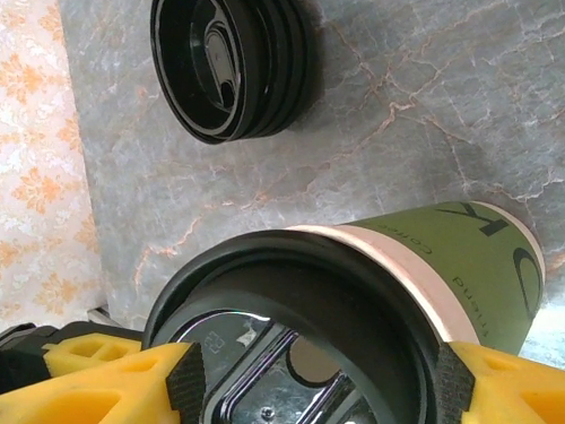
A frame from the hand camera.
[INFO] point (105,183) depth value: 51.5 centimeters
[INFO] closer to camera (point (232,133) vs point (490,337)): point (490,337)
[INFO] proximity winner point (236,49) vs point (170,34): point (236,49)
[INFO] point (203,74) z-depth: 26.5 centimeters
